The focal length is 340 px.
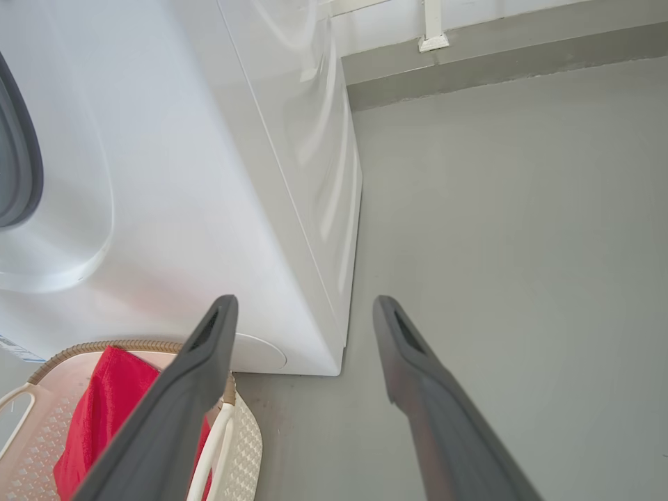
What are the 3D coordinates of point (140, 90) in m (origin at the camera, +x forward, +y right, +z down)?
(0.180, -0.105, -0.088)

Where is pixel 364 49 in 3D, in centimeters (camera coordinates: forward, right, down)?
(110.8, 9.0, -61.4)

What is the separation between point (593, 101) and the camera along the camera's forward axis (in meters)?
0.782

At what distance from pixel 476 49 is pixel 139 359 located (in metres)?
1.018

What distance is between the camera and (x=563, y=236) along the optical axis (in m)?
0.545

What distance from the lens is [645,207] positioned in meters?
0.550

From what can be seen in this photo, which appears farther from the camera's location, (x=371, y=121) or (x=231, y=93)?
(x=371, y=121)

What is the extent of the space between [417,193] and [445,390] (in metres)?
0.649

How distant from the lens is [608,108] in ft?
2.463

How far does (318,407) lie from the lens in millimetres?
429

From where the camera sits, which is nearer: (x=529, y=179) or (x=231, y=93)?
(x=231, y=93)

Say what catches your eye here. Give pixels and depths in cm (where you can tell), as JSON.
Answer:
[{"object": "small white fitting", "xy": [433, 35], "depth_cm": 98.9}, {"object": "washing machine", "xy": [183, 175], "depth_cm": 21.8}, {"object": "darker grey skirting band", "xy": [545, 51]}]

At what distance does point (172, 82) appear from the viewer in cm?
17.7

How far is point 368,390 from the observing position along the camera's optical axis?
0.433 m

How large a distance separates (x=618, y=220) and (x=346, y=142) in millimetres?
424

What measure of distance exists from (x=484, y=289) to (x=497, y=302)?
0.027m

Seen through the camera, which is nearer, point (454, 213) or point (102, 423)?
point (102, 423)

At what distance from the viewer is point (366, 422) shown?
407mm
